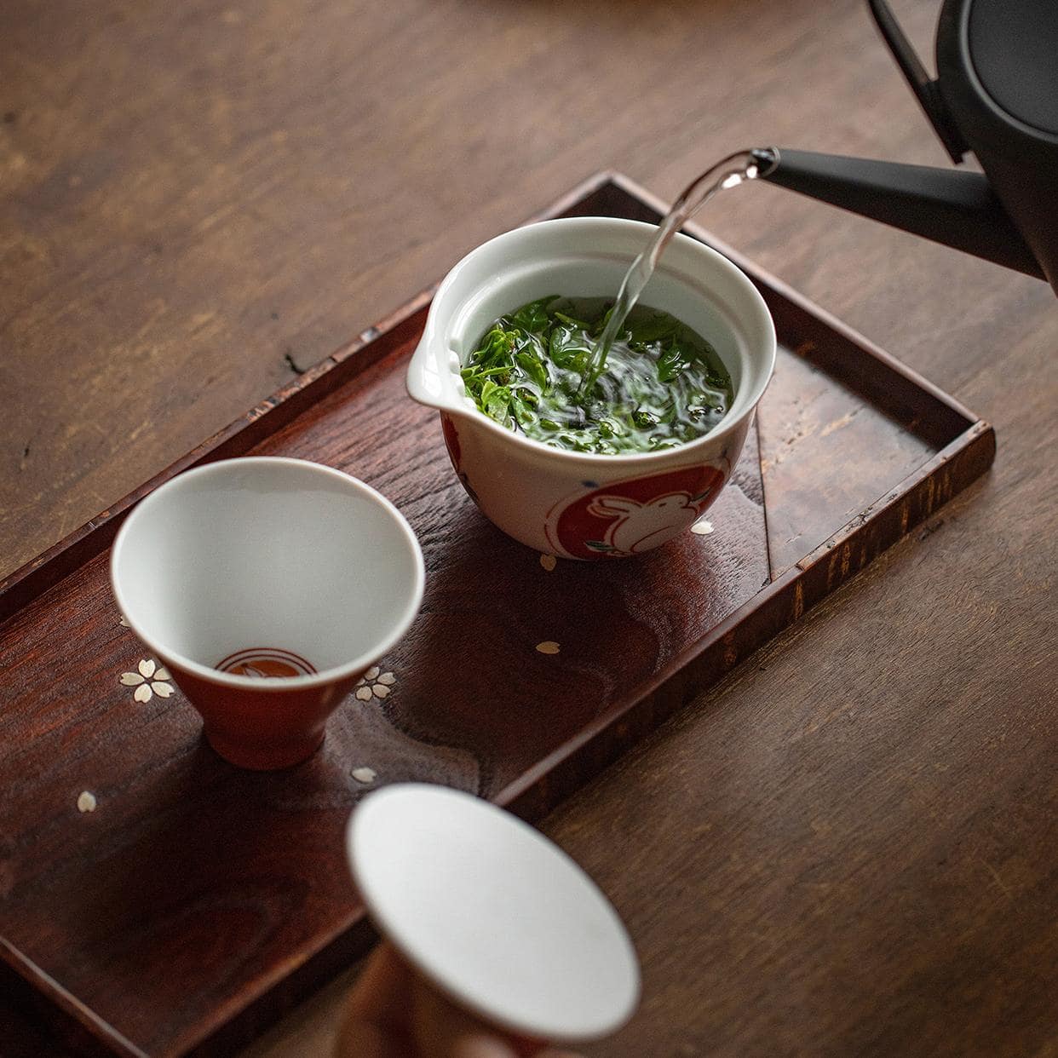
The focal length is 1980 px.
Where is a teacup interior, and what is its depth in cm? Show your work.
Position in the image: (267, 565)
Opposite edges: (114, 559), (419, 572)
Size in pixels = √((419 − 114)² + (572 − 559)²) = 305 px
Physical size ≈ 7.9 cm
Distance = focal length × physical size ÷ size in pixels = 1980 × 7.9 ÷ 305 = 51.3 cm
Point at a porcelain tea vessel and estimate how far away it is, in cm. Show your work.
Position in the image: (566, 477)
Opposite edges: (576, 556), (604, 217)
Size in pixels = √((604 − 576)² + (556 − 217)²) = 340 px
Physical size ≈ 9.1 cm
Distance = focal length × physical size ÷ size in pixels = 1980 × 9.1 ÷ 340 = 53.0 cm
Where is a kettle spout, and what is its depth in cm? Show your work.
Position in the image: (908, 200)
Opposite edges: (756, 152), (1041, 267)
Size in pixels = √((1041 − 756)² + (267 − 152)²) = 307 px
Physical size ≈ 8.3 cm
Distance = focal length × physical size ÷ size in pixels = 1980 × 8.3 ÷ 307 = 53.5 cm
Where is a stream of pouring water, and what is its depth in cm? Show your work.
Position in the image: (664, 236)
Opposite edges: (581, 393), (759, 147)
Size in pixels = √((759 − 581)² + (393 − 147)²) = 304 px
Physical size ≈ 8.3 cm
Distance = focal length × physical size ÷ size in pixels = 1980 × 8.3 ÷ 304 = 54.1 cm
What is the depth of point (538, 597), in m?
0.545
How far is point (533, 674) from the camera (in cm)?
53.0
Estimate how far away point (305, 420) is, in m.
0.582
